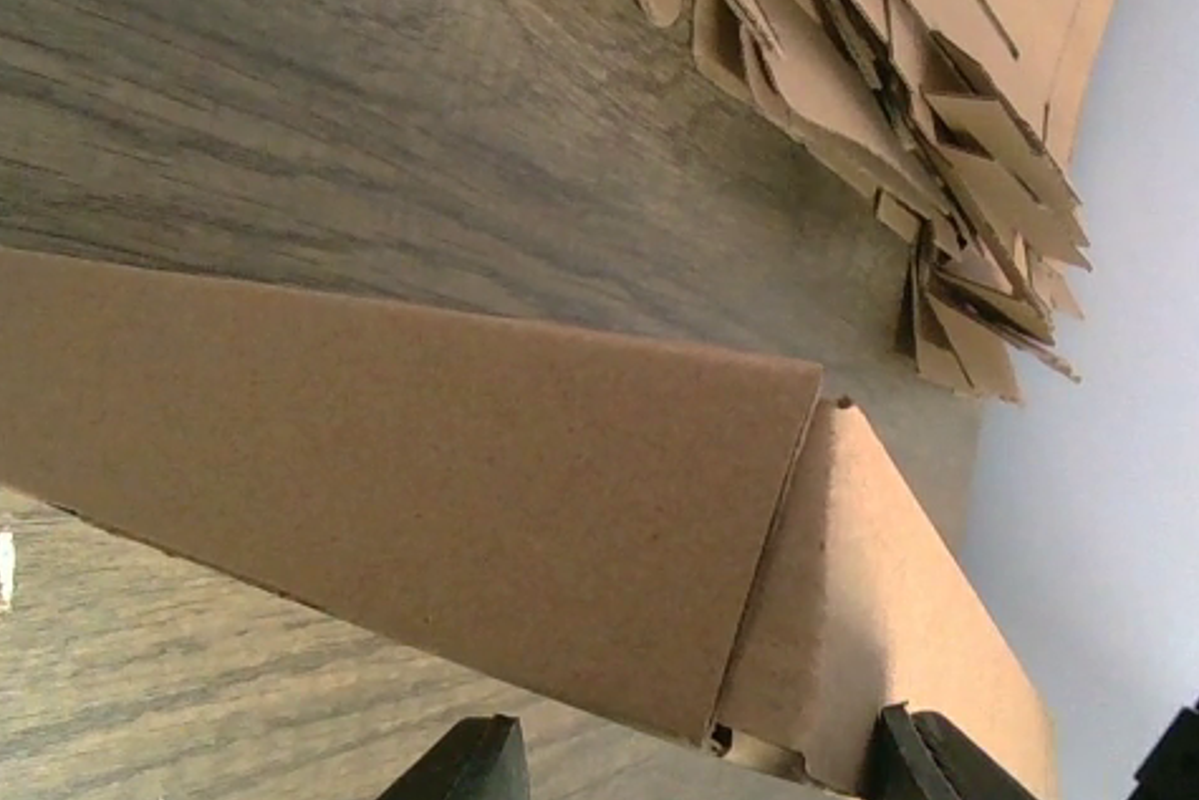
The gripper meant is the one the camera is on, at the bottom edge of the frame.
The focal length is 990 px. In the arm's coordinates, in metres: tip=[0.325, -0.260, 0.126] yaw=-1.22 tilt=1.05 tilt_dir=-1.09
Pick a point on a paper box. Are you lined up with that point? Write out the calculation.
Paper box: at (384, 468)
Spot straight below the gripper: (31, 518)
Error right in the picture ≈ -0.006 m, after correcting for the viewing angle (in raw pixels, the point is right of the landing spot)
Error up in the picture ≈ 0.028 m
Picture right, in the arm's axes = (cos(yaw), sin(yaw)) = (cos(-1.22), sin(-1.22)) = (0.344, -0.939)
Picture up, in the arm's axes = (-sin(yaw), cos(yaw)) = (0.939, 0.344)
Move = error right × picture right + error up × picture up = -0.006 × (0.344, -0.939) + 0.028 × (0.939, 0.344) = (0.024, 0.015) m
New position = tip + move = (0.325, -0.260) + (0.024, 0.015) = (0.349, -0.245) m
Length of the move = √(0.024² + 0.015²) = 0.028 m
Lined up (within 0.02 m)? 0.028 ≥ 0.02, so no
